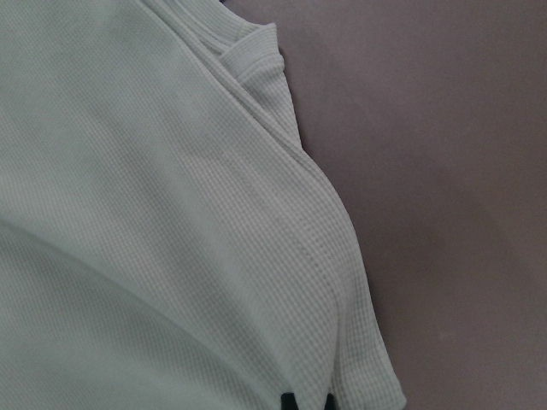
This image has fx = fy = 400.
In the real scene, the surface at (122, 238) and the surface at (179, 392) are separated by 7.6 cm, point to point.
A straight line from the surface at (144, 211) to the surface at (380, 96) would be 12.8 cm long.
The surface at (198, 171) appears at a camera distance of 18.3 cm.
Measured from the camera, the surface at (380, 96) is 19.2 cm away.
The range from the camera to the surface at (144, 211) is 19.1 cm.
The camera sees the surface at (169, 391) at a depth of 18.3 cm.
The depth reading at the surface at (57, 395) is 19.8 cm.
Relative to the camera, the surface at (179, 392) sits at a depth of 18.2 cm.
